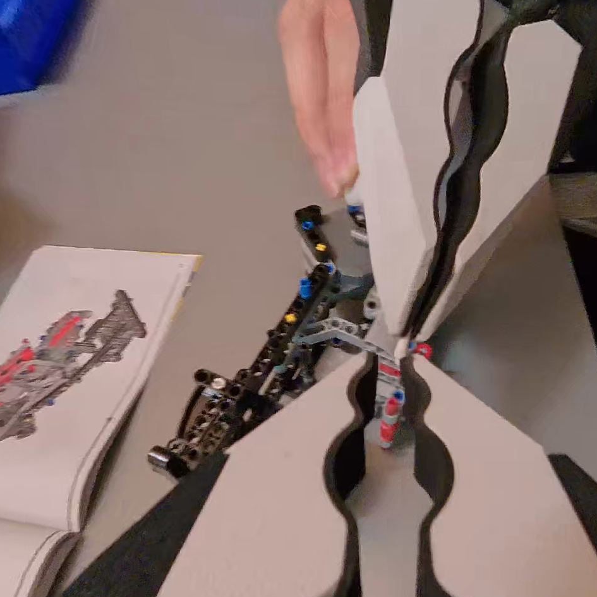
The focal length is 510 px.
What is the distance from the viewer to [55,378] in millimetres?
342

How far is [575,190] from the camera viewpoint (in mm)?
443

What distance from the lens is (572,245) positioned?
0.38 meters

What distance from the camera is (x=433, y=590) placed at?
0.211 ft

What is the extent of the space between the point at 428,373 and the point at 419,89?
0.07 meters

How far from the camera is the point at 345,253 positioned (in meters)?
0.29

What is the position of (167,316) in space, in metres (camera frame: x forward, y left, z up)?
(0.356, 0.081, -0.015)

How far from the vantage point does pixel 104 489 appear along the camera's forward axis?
0.942 ft

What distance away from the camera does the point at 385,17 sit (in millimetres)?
144

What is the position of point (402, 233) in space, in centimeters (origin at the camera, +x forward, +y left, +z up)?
(14.2, -2.9, 1.7)

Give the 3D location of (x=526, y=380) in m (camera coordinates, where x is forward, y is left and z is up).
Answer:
(0.260, -0.125, -0.044)

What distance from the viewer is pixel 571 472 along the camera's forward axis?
0.265 ft

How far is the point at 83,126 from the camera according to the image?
518mm
